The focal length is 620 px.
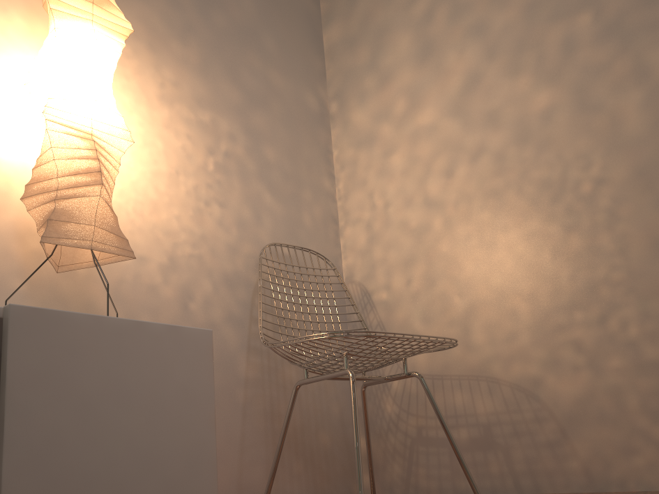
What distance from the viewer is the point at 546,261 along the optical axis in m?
1.93

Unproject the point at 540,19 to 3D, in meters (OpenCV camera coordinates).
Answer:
(0.70, -0.75, 2.14)

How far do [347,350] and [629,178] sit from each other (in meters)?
0.97

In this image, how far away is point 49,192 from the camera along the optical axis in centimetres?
139

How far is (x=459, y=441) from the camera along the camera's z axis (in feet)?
6.53

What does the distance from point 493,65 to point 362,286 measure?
914 millimetres

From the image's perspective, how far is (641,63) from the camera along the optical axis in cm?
188

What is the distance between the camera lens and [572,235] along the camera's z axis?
1.90 m

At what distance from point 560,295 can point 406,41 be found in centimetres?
121

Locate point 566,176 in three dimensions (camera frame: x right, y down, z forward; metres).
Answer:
(0.74, -0.22, 1.95)

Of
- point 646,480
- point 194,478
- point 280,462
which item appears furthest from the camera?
point 280,462

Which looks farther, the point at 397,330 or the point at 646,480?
the point at 397,330

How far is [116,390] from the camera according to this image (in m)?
1.10

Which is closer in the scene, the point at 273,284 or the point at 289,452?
the point at 289,452

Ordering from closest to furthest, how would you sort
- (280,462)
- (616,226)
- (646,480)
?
(646,480)
(616,226)
(280,462)

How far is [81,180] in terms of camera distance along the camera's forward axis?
1.39 metres

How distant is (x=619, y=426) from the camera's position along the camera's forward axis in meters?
1.68

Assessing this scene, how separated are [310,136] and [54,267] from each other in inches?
52.7

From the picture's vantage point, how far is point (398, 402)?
2179 millimetres

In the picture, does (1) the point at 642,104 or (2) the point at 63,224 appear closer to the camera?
(2) the point at 63,224

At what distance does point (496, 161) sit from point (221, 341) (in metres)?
1.10

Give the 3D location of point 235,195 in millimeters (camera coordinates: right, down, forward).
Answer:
(-322, -174, 2139)

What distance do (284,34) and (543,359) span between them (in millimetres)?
1654
